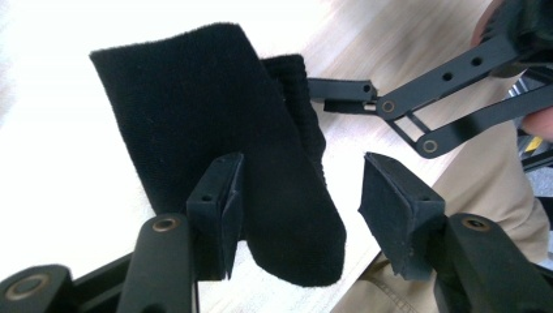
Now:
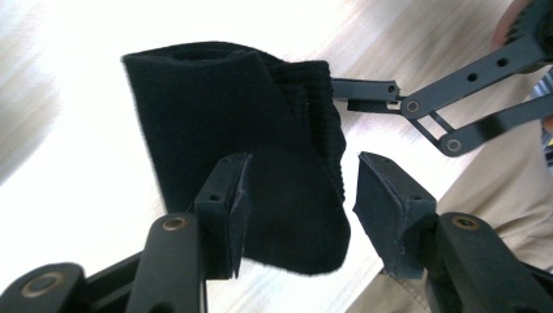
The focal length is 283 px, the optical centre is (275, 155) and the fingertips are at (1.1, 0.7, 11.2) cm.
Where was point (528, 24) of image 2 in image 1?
[502, 22]
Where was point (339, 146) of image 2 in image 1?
[320, 145]
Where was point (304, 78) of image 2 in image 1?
[279, 73]
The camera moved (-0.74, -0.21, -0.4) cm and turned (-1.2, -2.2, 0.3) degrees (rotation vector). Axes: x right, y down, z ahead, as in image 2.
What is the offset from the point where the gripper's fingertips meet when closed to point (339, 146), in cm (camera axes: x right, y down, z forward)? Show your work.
Match in image 1: (320, 145)
Lens distortion: small
Without the rotation = (320, 145) rotated by (1.2, 2.2, -0.3) degrees = (331, 139)
Shift in x = 331 - 339 = -8 px, too small to triangulate
Estimated depth: about 10.5 cm
Right of the camera = (x - centre x) * depth / focal length = (339 - 275) * 10.5 / 283 = 2.4 cm
Down from the camera = (y - centre y) * depth / focal length = (146 - 155) * 10.5 / 283 = -0.3 cm
Offset = (right, down, depth) - fingertips = (2.4, -0.3, 10.5) - (1.1, 0.7, 11.2) = (1.3, -1.0, -0.7) cm
Between the fingers? maybe
